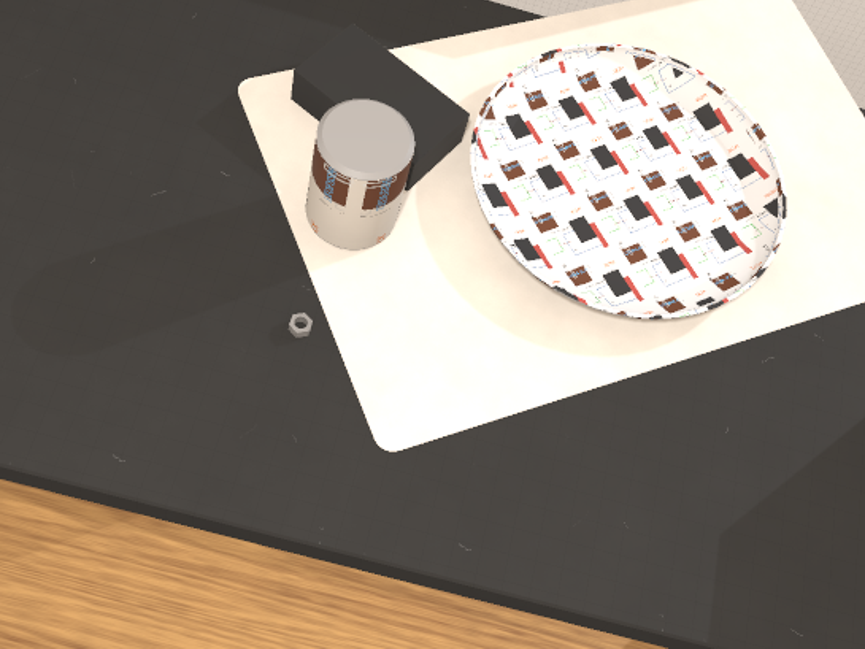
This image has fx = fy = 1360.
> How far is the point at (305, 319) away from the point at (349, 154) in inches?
5
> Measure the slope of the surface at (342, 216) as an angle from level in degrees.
90
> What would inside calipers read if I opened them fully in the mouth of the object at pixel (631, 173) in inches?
11
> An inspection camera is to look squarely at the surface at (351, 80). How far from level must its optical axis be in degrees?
90
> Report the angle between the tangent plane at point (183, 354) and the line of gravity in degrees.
90
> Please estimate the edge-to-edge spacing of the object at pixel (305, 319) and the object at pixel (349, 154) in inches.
3
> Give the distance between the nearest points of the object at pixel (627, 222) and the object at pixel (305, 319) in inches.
6
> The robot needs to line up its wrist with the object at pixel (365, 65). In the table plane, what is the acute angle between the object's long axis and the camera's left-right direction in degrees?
40
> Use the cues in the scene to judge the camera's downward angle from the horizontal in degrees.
61
